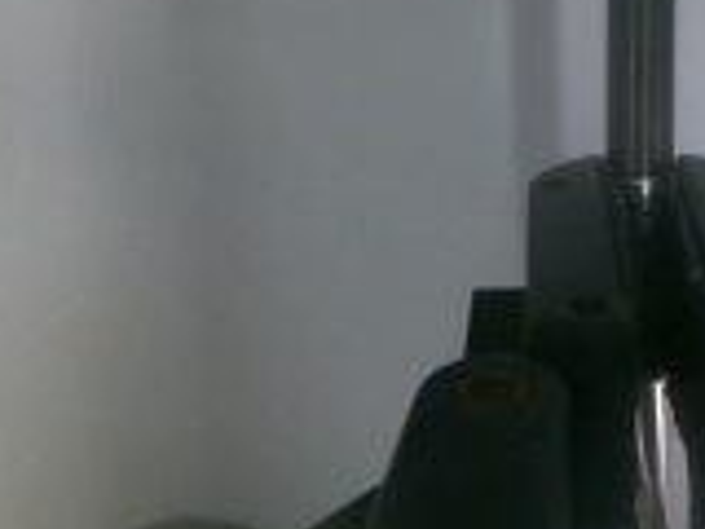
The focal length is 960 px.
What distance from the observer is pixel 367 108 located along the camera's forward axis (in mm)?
156

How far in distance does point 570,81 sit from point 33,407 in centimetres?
10.3

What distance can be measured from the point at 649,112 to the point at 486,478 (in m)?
0.05

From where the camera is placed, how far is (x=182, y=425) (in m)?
0.17

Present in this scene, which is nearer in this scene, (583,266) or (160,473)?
(583,266)

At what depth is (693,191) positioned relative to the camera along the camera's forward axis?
9.0 cm

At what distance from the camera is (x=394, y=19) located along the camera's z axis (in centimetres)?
15.3

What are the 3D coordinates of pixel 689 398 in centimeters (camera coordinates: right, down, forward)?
(3.0, 1.2, 8.2)

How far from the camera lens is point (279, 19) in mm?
157

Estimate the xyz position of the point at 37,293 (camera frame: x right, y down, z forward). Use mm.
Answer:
(-50, 4, 171)

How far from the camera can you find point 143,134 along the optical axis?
0.16m

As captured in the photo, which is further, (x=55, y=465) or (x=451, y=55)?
(x=55, y=465)

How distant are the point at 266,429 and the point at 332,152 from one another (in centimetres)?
4.7

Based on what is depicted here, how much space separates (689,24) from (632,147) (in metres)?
0.06

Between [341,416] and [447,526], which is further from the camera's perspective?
[341,416]

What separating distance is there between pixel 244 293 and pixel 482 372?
3.71 inches

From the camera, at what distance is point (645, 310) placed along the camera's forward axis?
92 millimetres

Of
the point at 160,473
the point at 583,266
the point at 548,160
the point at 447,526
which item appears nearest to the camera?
the point at 447,526

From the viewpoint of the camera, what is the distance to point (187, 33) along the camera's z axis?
0.528 feet

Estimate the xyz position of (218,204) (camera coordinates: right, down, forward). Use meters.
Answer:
(-0.021, -0.010, 0.163)

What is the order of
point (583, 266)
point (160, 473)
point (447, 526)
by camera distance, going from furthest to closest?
point (160, 473) > point (583, 266) > point (447, 526)

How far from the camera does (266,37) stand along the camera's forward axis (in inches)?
6.22

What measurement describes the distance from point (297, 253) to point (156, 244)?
23 millimetres
